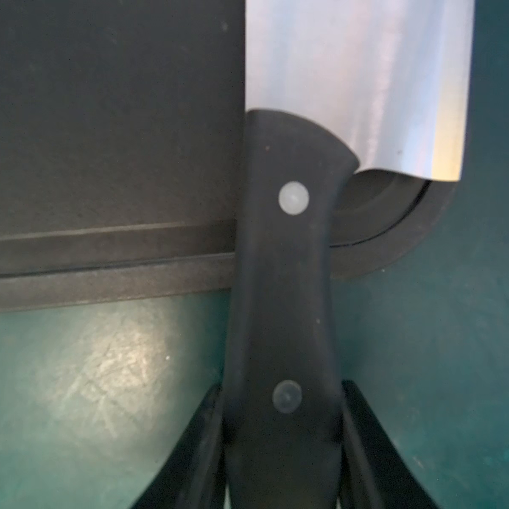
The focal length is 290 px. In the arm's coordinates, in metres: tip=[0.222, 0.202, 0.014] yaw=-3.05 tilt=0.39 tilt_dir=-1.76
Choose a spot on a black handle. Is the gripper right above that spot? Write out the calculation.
Black handle: pixel (282, 439)
Spot straight below the gripper: (285, 414)
Error right in the picture ≈ -0.003 m
Error up in the picture ≈ 0.006 m (measured in the arm's xy plane; from this camera angle, the point appears below the landing spot)
Picture right, in the arm's axes = (cos(yaw), sin(yaw)) = (cos(-3.05), sin(-3.05)) = (-0.996, -0.091)
Picture up, in the arm's axes = (-sin(yaw), cos(yaw)) = (0.091, -0.996)
Move = error right × picture right + error up × picture up = -0.003 × (-0.996, -0.091) + 0.006 × (0.091, -0.996) = (0.004, -0.006) m
Goal = tip + move = (0.222, 0.202) + (0.004, -0.006) = (0.226, 0.196) m
Length of the move = √(0.004² + (-0.006)²) = 0.007 m
Lined up (within 0.02 m)? 0.007 < 0.02, so yes
